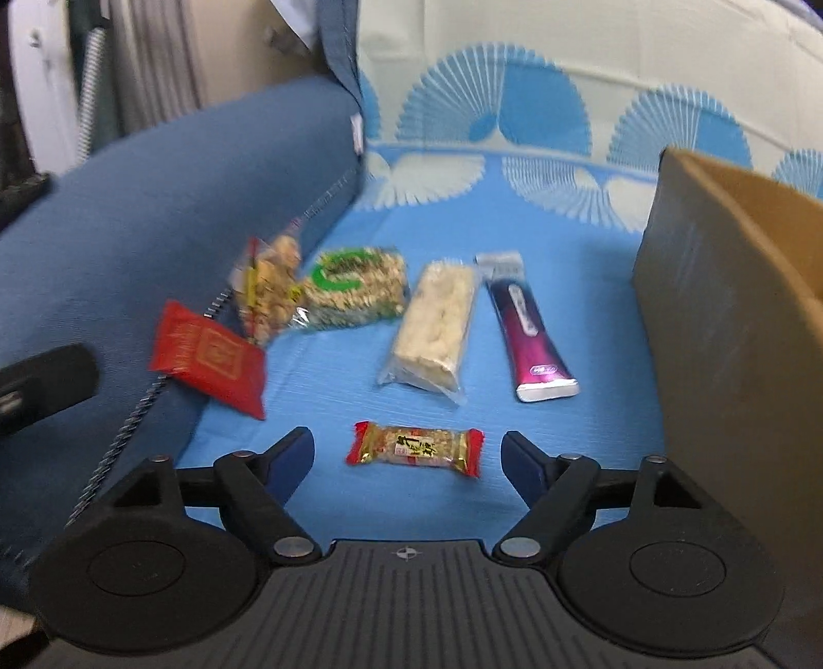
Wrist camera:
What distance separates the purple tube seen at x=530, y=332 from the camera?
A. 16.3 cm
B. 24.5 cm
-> B
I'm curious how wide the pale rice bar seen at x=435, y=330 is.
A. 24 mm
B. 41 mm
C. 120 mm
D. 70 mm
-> B
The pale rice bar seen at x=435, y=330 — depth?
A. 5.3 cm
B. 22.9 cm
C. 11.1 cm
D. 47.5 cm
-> B
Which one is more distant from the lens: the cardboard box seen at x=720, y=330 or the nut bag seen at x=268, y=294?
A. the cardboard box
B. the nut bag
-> B
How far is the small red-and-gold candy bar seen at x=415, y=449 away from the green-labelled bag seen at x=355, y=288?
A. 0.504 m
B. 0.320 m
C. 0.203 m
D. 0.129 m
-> D
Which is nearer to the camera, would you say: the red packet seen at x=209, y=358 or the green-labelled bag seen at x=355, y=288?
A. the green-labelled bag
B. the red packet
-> B
